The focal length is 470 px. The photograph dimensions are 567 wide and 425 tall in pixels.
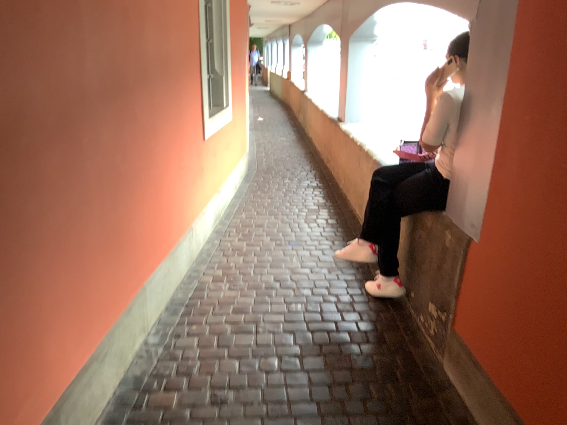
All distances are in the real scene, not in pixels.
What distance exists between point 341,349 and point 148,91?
1.55 metres

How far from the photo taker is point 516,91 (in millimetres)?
1604

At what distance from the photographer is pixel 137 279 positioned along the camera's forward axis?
2.21 meters

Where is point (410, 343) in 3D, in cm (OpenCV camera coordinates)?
(65, 65, 232)

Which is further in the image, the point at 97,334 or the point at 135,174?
the point at 135,174

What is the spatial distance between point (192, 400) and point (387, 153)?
115 inches

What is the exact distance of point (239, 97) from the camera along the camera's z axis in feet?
15.8

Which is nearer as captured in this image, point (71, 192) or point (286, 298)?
point (71, 192)

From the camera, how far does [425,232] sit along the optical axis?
2375mm

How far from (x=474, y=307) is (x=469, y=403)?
0.39m

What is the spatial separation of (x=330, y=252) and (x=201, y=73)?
5.12 feet

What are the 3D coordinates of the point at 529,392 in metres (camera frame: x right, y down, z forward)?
(0.81, 0.58, 1.51)

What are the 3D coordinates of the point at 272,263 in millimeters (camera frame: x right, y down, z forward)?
(-43, 345, 3188)

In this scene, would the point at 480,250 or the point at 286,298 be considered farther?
the point at 286,298

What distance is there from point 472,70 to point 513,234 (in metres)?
0.72

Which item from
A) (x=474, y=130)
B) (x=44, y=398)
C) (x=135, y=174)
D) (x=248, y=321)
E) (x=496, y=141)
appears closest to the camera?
(x=44, y=398)

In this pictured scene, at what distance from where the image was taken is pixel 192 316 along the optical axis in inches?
101

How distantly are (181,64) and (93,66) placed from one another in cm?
113

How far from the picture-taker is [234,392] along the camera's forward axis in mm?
1977

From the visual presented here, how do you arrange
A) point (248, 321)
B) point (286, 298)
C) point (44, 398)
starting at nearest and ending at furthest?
point (44, 398) → point (248, 321) → point (286, 298)

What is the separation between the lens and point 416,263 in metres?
2.50

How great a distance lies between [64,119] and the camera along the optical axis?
149cm

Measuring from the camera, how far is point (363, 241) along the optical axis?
248cm
